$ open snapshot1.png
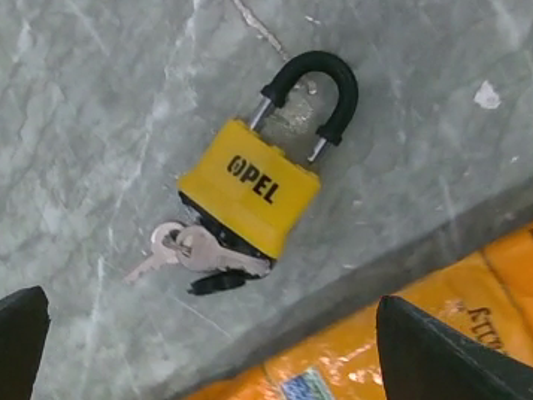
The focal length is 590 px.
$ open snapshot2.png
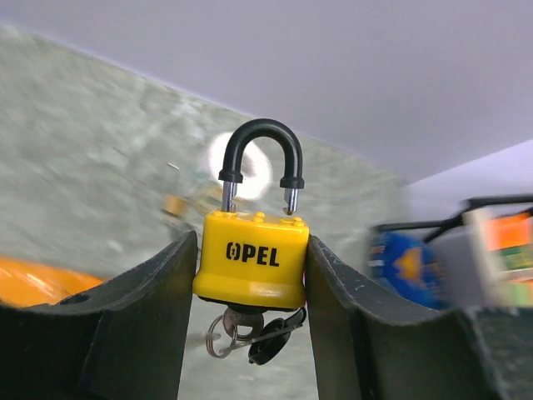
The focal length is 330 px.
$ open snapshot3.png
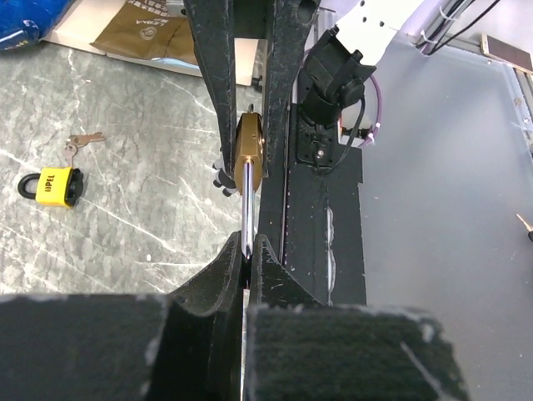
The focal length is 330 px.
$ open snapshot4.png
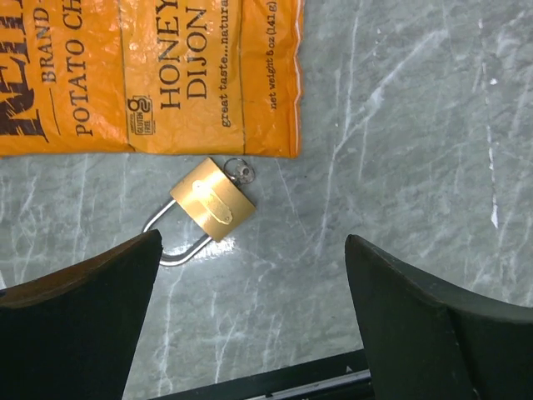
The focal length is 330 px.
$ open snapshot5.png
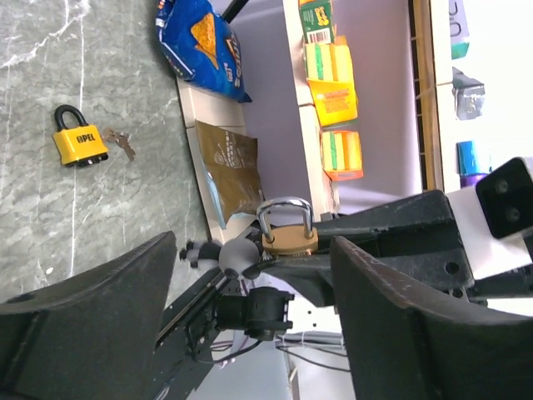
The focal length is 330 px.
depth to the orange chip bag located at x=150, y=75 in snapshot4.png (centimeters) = 27.0
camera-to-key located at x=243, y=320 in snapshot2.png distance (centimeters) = 13.7
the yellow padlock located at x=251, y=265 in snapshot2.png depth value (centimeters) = 12.7
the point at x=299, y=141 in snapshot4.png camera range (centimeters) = 29.0
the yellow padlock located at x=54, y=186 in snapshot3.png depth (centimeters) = 38.5
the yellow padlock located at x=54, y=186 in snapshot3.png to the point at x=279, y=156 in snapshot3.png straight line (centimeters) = 30.5
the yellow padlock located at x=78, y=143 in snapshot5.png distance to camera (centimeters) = 35.3
